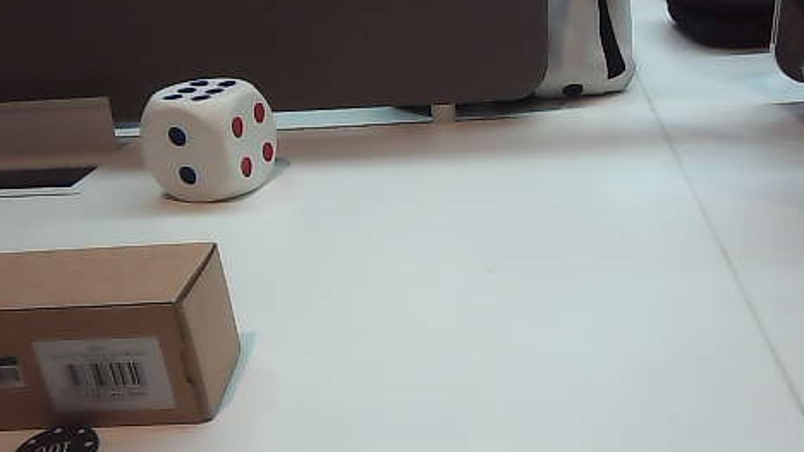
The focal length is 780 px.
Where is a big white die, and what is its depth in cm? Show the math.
Position in the image: (205, 128)
Edge pixels: (141, 139), (275, 139)
Size in the image = 275 - 141 = 134 px
Actual size: about 10.6 cm
Distance from the camera = focal length * actual size / size in the image = 780 * 10.6 / 134 = 61.7 cm
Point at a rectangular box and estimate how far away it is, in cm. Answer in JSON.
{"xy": [95, 334], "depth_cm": 35.7}
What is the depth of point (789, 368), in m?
0.382
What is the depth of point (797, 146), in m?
0.635
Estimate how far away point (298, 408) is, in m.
0.384
